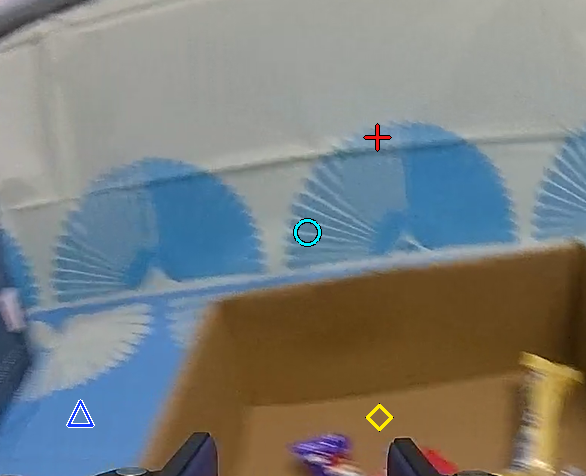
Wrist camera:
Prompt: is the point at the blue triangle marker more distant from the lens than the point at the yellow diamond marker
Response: Yes

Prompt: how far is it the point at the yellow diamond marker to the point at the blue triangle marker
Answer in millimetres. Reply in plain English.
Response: It comes to 315 millimeters.

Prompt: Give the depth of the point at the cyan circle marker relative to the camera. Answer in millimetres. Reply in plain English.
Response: Its depth is about 657 millimeters.

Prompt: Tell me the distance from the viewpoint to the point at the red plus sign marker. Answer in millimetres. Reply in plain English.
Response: Maybe 639 millimeters.

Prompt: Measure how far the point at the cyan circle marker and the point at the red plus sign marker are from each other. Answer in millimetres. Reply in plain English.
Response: It comes to 137 millimeters.

